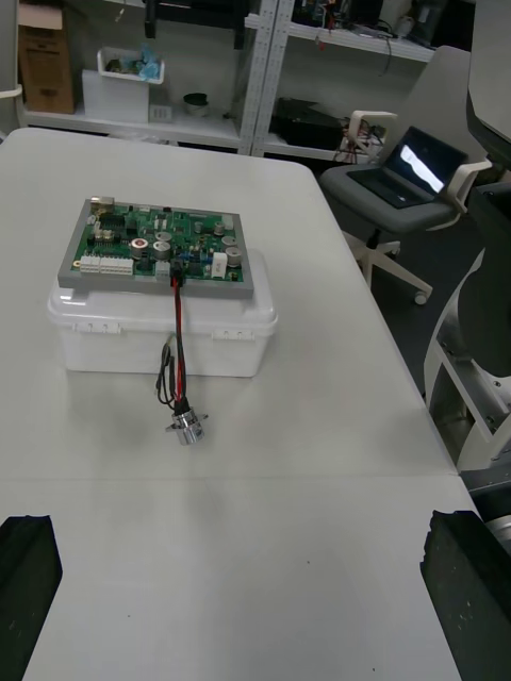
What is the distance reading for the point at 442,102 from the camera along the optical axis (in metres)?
1.71

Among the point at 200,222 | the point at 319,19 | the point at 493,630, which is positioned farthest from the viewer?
the point at 319,19

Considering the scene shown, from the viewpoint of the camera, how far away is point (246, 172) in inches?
40.90

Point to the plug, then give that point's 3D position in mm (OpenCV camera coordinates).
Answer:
[177, 279], at (-74, -59, 415)

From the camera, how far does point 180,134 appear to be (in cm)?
272.7

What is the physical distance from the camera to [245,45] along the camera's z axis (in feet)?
8.70

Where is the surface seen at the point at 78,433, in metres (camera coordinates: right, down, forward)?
(-0.185, 0.101, 0.443)

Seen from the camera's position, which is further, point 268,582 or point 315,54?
point 315,54

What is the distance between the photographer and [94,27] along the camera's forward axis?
98.46 inches

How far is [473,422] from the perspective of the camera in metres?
0.49

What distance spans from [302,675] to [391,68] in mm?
3517

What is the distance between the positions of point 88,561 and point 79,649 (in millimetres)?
63

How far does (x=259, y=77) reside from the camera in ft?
8.32

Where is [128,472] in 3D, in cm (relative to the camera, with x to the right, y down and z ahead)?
(-12.5, 13.6, 42.2)

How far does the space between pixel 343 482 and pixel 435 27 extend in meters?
3.09

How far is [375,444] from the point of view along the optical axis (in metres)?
0.51

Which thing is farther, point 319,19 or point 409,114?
point 319,19

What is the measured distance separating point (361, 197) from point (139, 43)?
1979 millimetres
